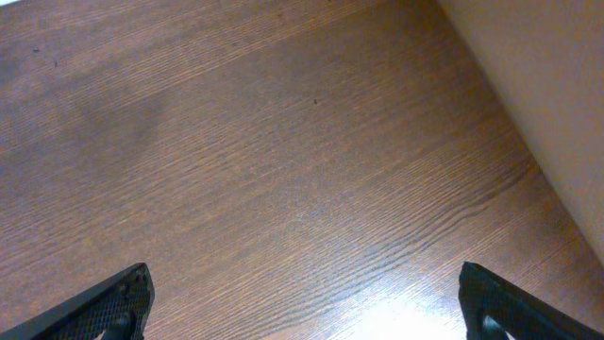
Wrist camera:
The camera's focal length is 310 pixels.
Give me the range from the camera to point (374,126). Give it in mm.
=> 338 millimetres
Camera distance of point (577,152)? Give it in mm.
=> 316 millimetres
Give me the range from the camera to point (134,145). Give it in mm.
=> 299 millimetres
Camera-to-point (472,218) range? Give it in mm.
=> 333 millimetres
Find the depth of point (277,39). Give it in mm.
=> 342 millimetres
